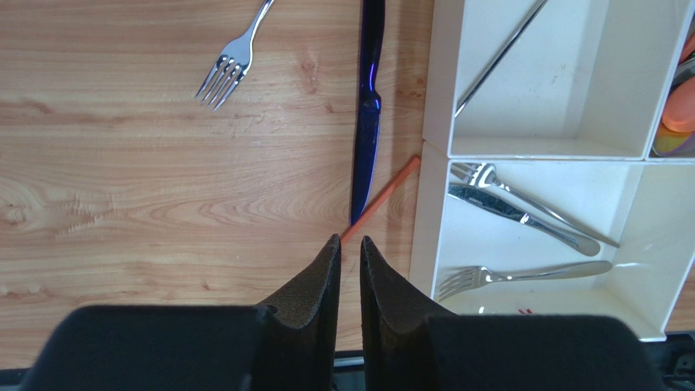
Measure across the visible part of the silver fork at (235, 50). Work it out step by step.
Real size ≈ 2.2 cm
Edge pixels: (226, 44), (251, 60)
Apparent size = sqrt((251 - 226)^2 + (60 - 44)^2) = 30 px
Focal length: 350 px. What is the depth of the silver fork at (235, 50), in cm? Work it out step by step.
Distance from the camera = focal length * real size / apparent size = 350 * 2.2 / 30 = 25.7 cm
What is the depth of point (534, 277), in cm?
36.3
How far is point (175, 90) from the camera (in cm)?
27.9
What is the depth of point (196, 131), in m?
0.292
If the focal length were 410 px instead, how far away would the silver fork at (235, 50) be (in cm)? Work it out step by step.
Distance from the camera = focal length * real size / apparent size = 410 * 2.2 / 30 = 30.1 cm
